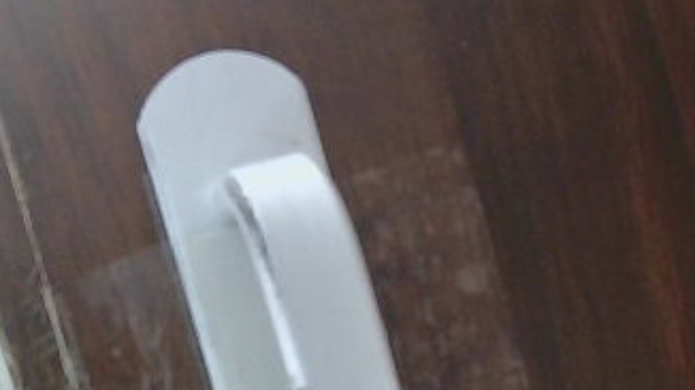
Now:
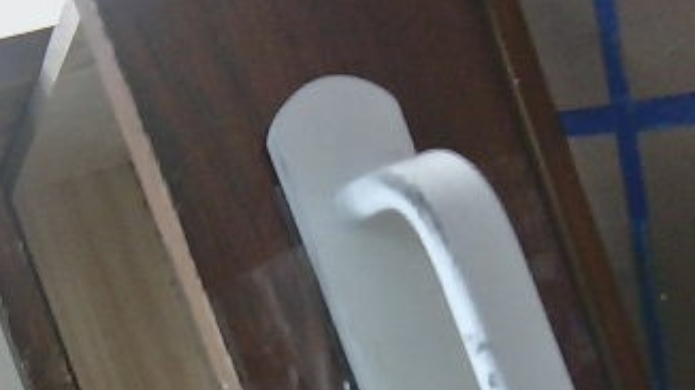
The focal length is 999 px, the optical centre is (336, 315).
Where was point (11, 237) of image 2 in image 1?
out of view
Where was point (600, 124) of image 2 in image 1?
out of view
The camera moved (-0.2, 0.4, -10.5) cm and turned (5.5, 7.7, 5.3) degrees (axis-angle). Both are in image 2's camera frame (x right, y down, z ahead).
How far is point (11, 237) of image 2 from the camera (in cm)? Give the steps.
In image 1: out of view, so can't triangulate
Depth by eye ≈ 28.5 cm
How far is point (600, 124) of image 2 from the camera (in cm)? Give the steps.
In image 1: out of view, so can't triangulate
Depth by eye ≈ 34.2 cm
